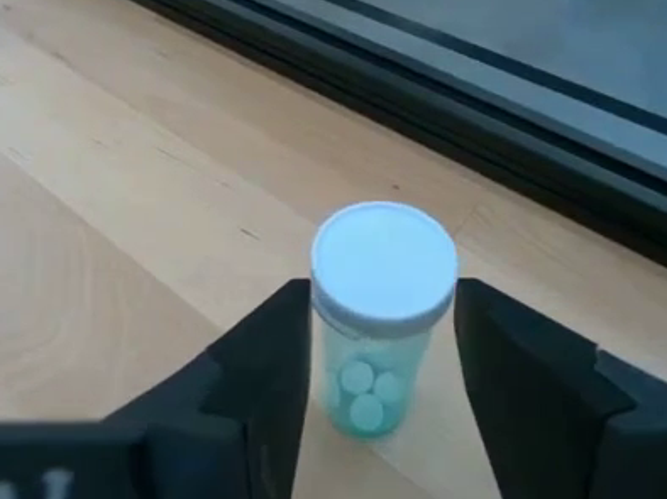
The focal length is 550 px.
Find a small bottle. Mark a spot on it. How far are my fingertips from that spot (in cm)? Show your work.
Where the fingertips would meet: pixel (400, 298), depth ≈ 10.9 cm
Small bottle: pixel (385, 257), depth ≈ 9.8 cm
Ahead = object depth − fingertip depth = 9.8 − 10.9 = -1.1 cm
Right of the fingertips ≈ -0.4 cm
Down from the fingertips ≈ -0.9 cm
Distance = √(ahead² + right² + down²) = √((-1.1)² + (-0.4)² + (-0.9)²) = 1.5 cm
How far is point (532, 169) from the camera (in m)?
0.187
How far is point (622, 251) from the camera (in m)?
0.175
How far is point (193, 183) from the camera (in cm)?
19.3
